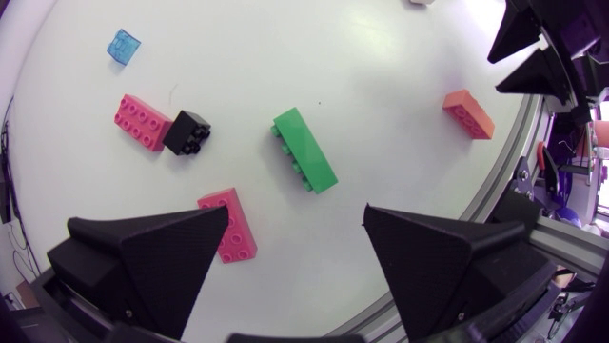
length the green brick at column 290, row 129 please
Answer in a sentence.
Answer:
The span of the green brick at column 290, row 129 along its longest direction is 6.1 centimeters.
What's the grasp width for the green brick at column 290, row 129? Answer in a sentence.
Answer:
From the image, the width of the green brick at column 290, row 129 is estimated at 1.9 centimeters.
Measure how far the blue brick at column 124, row 47 and the pink brick at column 145, row 123 are from each other. Answer in a sentence.
Answer:
A string stretched from the blue brick at column 124, row 47 to the pink brick at column 145, row 123 would measure 9.7 centimeters.
